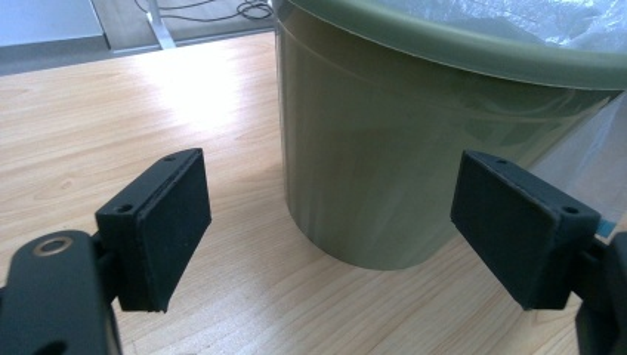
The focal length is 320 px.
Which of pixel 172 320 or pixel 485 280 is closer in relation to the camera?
pixel 172 320

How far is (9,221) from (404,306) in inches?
12.47

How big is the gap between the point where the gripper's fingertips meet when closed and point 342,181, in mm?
80

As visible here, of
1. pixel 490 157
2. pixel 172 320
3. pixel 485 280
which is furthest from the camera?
pixel 485 280

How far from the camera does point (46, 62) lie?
56.42 inches

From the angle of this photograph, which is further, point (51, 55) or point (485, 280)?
point (51, 55)

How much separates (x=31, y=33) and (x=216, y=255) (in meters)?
1.72

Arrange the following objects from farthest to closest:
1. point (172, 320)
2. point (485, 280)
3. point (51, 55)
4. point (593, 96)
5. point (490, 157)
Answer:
1. point (51, 55)
2. point (485, 280)
3. point (172, 320)
4. point (593, 96)
5. point (490, 157)

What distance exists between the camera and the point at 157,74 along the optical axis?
15.88 inches

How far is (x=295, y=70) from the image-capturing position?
160 mm

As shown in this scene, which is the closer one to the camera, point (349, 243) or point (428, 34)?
point (428, 34)

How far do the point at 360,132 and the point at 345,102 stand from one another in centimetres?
1.7

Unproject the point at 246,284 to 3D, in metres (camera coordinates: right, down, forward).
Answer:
(-0.051, 0.081, 0.242)

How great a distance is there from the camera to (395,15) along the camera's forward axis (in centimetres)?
10.4

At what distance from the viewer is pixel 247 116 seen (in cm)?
37.0

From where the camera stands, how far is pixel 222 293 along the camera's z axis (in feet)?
0.77

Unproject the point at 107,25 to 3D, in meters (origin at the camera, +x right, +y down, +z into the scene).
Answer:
(-1.088, -0.800, 1.679)

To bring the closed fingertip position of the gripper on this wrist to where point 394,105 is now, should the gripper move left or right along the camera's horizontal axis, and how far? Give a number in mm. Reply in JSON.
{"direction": "right", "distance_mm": 29}

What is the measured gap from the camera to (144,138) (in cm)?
32.8

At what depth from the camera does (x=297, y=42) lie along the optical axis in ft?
0.47

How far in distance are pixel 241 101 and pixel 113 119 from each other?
0.457ft

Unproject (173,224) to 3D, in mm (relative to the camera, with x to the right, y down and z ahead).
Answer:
(-36, 12, 83)

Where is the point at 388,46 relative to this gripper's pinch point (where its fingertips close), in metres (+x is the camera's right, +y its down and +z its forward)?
(0.021, -0.040, 0.001)

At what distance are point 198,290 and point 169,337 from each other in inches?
1.37

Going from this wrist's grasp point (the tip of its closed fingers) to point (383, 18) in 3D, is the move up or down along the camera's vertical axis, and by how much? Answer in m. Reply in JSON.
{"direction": "up", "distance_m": 0.048}

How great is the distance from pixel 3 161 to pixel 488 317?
435 mm

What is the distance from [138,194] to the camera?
2.94 inches
